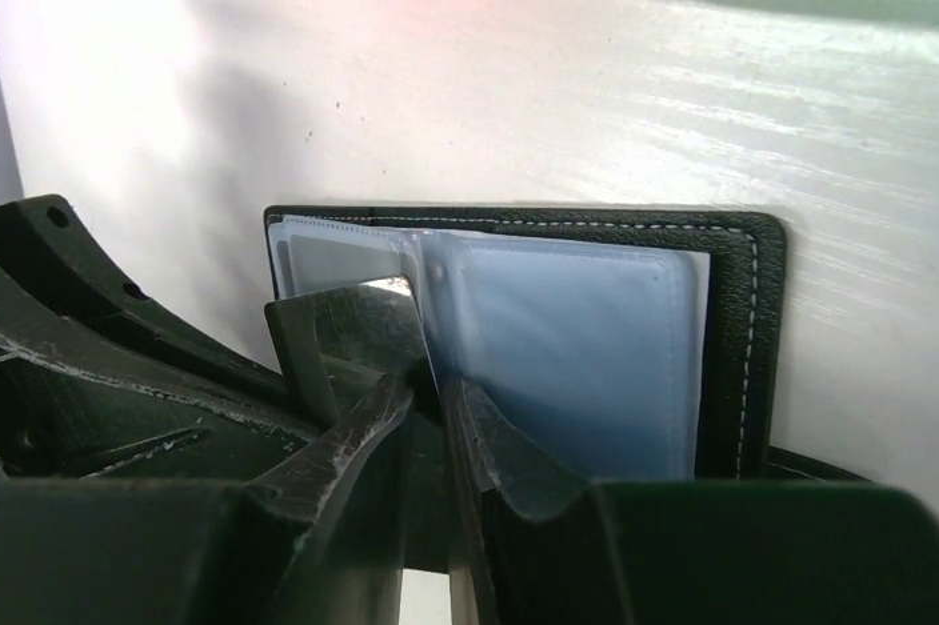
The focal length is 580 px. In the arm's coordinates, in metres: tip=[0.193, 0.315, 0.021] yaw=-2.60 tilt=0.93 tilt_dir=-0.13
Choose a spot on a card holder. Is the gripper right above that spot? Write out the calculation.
Card holder: at (738, 236)
Where the gripper would land: (431, 386)
Gap right in the picture: about 0.064 m
Gap up in the picture: about 0.049 m
Picture right, in the arm's axes = (cos(yaw), sin(yaw)) = (cos(-2.60), sin(-2.60)) = (-0.857, -0.516)
Picture up, in the arm's axes = (-sin(yaw), cos(yaw)) = (0.516, -0.857)
Move = gap right * picture right + gap up * picture up = 0.064 * (-0.857, -0.516) + 0.049 * (0.516, -0.857) = (-0.030, -0.075) m
Target = tip + move = (0.193, 0.315) + (-0.030, -0.075) = (0.163, 0.240) m
Length of the move = sqrt((-0.030)^2 + (-0.075)^2) = 0.081 m
Lined up (within 0.02 m)? 0.081 >= 0.02, so no
